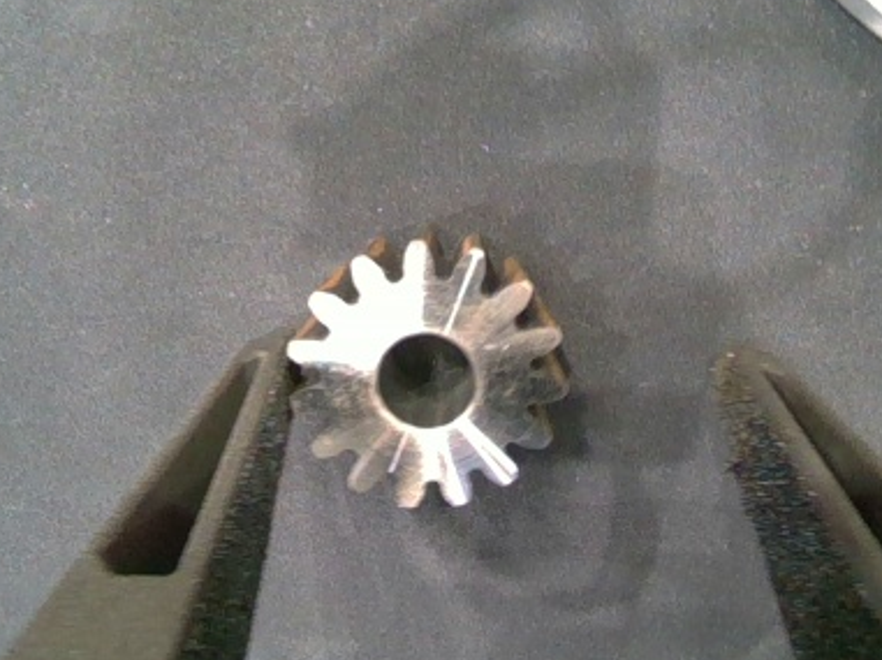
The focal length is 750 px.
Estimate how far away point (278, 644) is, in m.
0.159
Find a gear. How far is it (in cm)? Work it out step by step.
Position in the image: (427, 418)
Edge pixels: (307, 377), (562, 365)
Apparent size = √((562 - 307)² + (377 - 365)²) = 255 px
True size ≈ 3.9 cm
Depth = focal length × true size / apparent size = 750 × 3.9 / 255 = 11.5 cm
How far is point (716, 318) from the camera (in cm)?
13.7
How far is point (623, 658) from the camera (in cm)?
16.0
